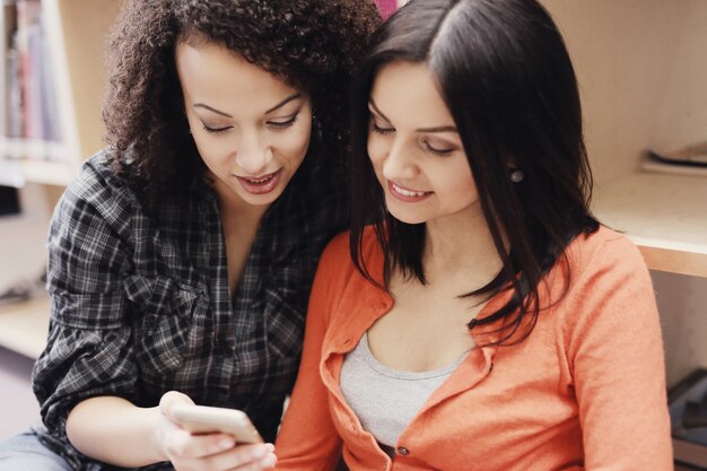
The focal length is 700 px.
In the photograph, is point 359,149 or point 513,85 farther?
point 359,149

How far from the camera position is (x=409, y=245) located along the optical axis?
99cm

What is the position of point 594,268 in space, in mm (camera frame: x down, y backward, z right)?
(38, -823, 282)

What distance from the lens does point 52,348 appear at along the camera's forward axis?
108 cm

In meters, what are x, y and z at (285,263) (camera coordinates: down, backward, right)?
(0.05, -1.13, -0.11)

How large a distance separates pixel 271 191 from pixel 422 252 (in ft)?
0.76

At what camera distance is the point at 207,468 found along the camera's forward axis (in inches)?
32.0

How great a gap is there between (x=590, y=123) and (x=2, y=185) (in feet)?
5.39

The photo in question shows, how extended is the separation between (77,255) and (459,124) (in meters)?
0.63

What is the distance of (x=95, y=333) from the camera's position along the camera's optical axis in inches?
42.0

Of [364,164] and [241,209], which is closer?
[364,164]

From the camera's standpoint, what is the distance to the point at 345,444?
3.34 ft

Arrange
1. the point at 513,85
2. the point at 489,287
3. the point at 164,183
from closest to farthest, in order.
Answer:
the point at 513,85, the point at 489,287, the point at 164,183

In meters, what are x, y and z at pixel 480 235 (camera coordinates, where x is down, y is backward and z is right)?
(0.00, -0.93, 0.17)

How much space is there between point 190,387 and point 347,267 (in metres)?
0.33

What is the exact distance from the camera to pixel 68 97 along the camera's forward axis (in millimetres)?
1423

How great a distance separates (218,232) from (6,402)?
3.27ft

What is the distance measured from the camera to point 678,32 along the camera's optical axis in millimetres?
1227

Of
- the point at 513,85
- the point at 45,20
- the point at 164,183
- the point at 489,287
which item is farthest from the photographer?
the point at 45,20

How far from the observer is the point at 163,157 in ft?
3.41

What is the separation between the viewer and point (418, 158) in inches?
31.7

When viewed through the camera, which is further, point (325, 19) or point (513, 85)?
point (325, 19)

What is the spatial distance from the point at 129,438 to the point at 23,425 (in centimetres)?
75
